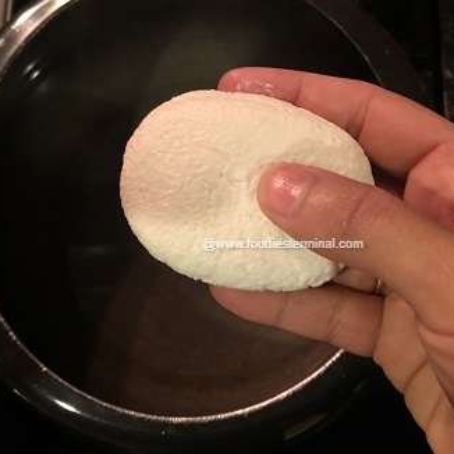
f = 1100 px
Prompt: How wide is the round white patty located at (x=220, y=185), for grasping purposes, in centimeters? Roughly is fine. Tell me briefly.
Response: The round white patty located at (x=220, y=185) is roughly 8 centimeters across.

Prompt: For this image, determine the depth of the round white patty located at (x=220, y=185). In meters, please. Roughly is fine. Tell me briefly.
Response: The camera is separated from the round white patty located at (x=220, y=185) by 0.33 meters.

